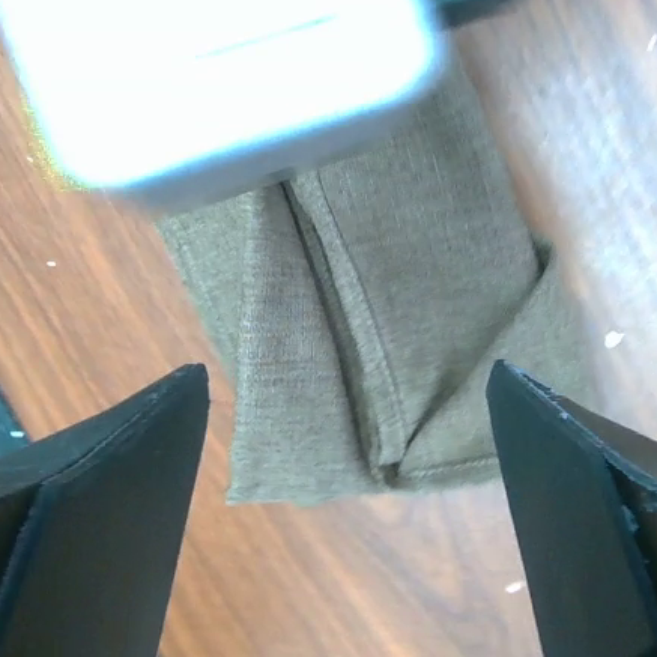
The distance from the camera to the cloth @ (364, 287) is 23.8 cm.
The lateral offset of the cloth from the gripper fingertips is 0.6 cm right.
